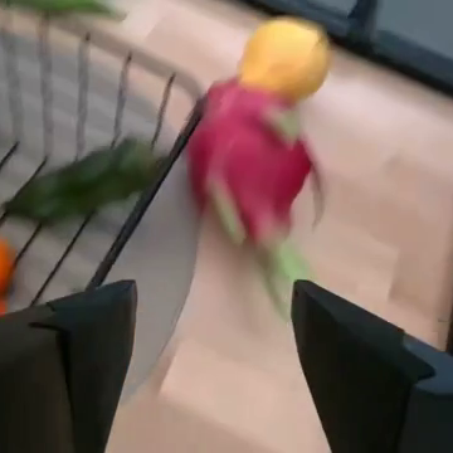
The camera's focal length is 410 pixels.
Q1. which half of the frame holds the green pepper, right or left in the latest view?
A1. Left.

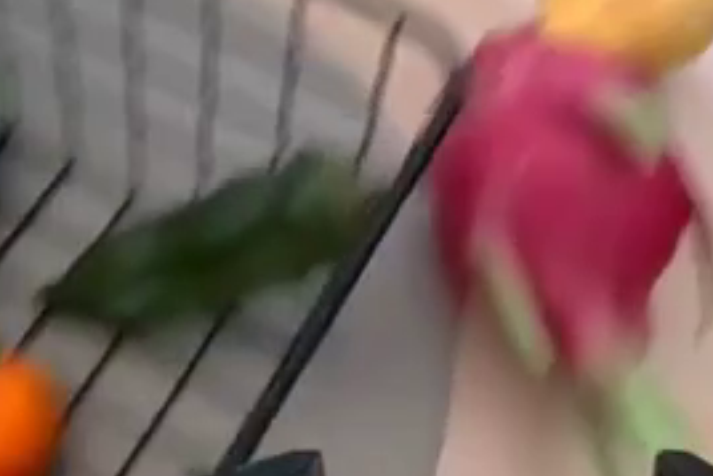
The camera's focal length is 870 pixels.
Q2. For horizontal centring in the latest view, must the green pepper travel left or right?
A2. Right.

